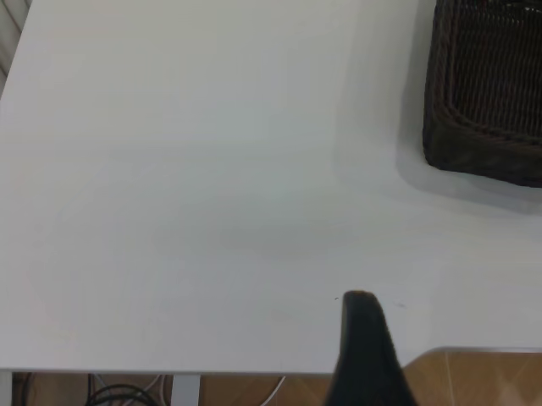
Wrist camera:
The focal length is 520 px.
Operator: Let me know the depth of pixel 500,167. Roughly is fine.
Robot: approximately 20 inches
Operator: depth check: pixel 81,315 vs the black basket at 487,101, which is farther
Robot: the black basket at 487,101
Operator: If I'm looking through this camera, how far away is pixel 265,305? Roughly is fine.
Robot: approximately 19 inches
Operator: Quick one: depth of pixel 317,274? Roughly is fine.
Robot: approximately 19 inches
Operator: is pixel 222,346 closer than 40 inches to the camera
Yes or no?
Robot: yes
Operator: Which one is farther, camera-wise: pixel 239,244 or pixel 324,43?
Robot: pixel 324,43
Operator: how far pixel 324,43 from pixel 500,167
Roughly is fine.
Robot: approximately 10 inches
